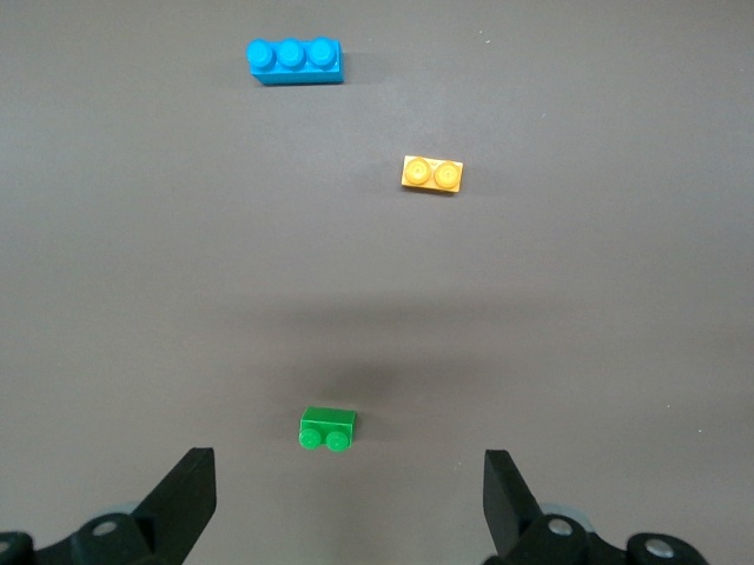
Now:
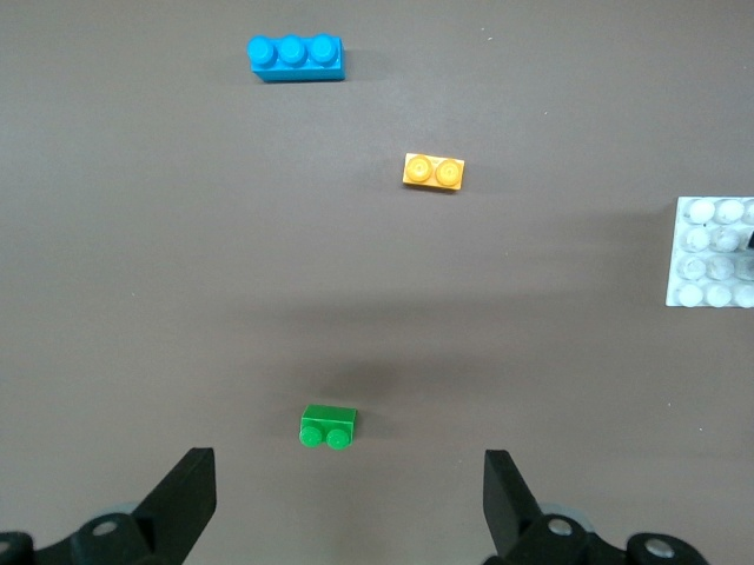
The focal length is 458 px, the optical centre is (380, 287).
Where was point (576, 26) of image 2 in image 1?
[574, 29]
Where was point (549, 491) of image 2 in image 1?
[551, 492]
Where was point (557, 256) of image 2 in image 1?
[556, 257]
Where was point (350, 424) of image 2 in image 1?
[349, 426]
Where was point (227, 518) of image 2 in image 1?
[227, 521]
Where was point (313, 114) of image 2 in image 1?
[312, 117]
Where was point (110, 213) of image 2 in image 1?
[109, 216]
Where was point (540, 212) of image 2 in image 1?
[538, 214]
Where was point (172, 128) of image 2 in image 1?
[172, 131]
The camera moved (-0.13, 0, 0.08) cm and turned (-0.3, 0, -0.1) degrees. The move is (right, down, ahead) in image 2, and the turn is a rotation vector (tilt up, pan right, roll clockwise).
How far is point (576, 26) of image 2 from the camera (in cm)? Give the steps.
Same point in image 1: (574, 29)
Lens distortion: small
Without the rotation = (574, 29) rotated by (0.3, 0, 0.1) degrees = (575, 26)
Disparity in x = 575 − 576 = -1 px, too small to triangulate
Depth ≈ 48.8 cm
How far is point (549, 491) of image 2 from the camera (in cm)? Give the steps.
Same point in image 1: (551, 492)
Lens distortion: small
Without the rotation = (551, 492) rotated by (0.3, 0, 0.1) degrees = (550, 489)
Disparity in y = 489 − 491 = -2 px, too small to triangulate
Depth ≈ 59.1 cm
